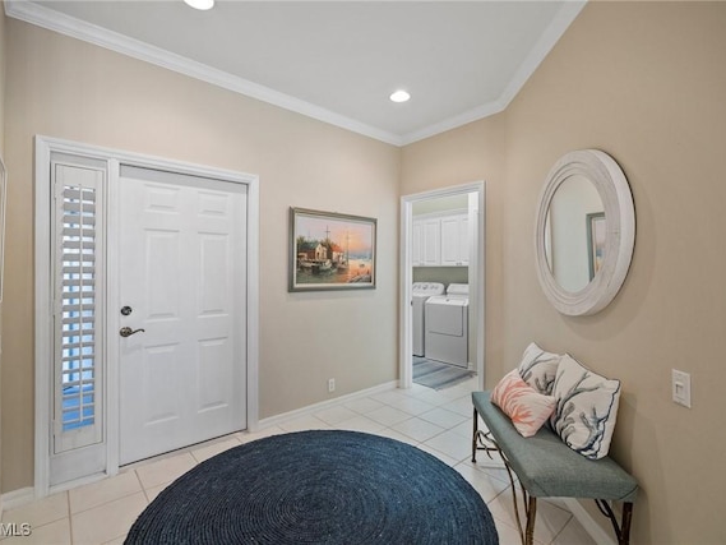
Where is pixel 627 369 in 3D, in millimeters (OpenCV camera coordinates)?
(1191, 439, 1697)

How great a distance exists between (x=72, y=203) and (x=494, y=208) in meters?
3.17

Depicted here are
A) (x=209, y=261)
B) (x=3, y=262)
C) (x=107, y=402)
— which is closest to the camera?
(x=3, y=262)

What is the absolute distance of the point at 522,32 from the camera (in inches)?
91.2

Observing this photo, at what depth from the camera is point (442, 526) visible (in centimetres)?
193

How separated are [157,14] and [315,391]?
3.02m

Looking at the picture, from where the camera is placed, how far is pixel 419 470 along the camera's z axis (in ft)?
8.07

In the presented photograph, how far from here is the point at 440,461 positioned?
2.59 m

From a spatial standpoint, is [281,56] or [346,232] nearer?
[281,56]

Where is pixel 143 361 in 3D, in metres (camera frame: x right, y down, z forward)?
(-1.52, 0.62, 2.48)

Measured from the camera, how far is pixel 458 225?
543cm

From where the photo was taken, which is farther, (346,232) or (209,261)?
(346,232)

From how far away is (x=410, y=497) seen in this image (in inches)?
85.4

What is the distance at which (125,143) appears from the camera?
2.34 m

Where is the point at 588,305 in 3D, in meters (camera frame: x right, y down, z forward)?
(1.15, 0.17, 1.90)

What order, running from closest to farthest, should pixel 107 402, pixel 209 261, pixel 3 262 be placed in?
pixel 3 262
pixel 107 402
pixel 209 261

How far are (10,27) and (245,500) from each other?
298 centimetres

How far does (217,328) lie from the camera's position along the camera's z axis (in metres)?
2.81

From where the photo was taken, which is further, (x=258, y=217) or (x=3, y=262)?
(x=258, y=217)

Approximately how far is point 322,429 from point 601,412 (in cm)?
209

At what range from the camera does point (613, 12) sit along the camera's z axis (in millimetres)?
1768

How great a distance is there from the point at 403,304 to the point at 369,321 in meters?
0.51

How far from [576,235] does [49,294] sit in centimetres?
303
